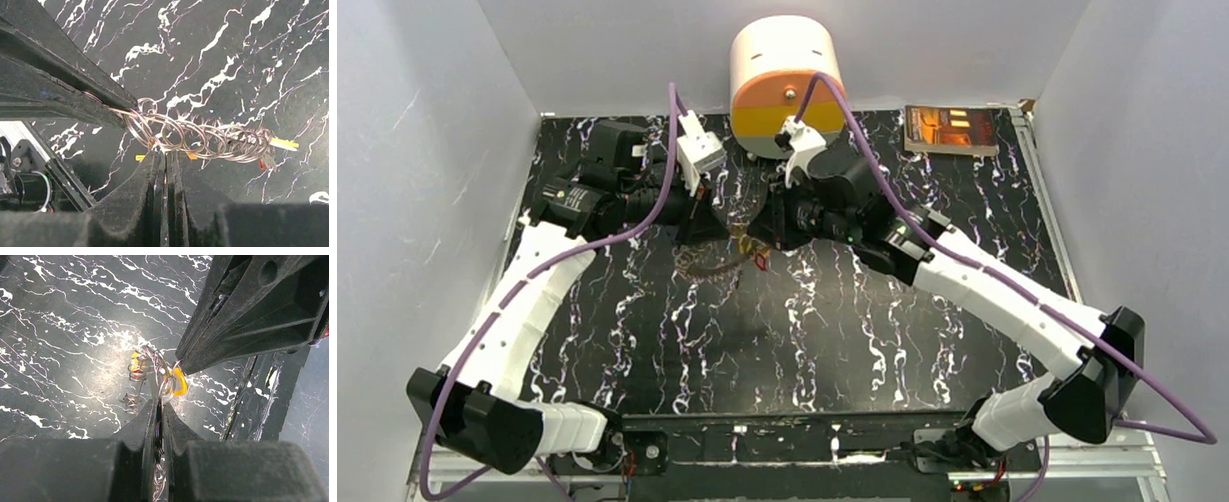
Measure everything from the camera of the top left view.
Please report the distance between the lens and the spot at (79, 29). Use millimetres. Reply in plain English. Looking through the camera, the spot at (79, 29) is about 560 millimetres away.
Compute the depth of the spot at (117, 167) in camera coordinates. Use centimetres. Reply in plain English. From the viewpoint of this photo, the spot at (117, 167) is 49 centimetres away.
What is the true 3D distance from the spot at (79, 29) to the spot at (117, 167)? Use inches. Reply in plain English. The Euclidean distance from the spot at (79, 29) to the spot at (117, 167) measures 10 inches.
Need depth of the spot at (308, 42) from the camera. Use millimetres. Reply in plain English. In this image, the depth of the spot at (308, 42) is roughly 388 millimetres.
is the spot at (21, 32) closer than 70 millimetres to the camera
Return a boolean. False
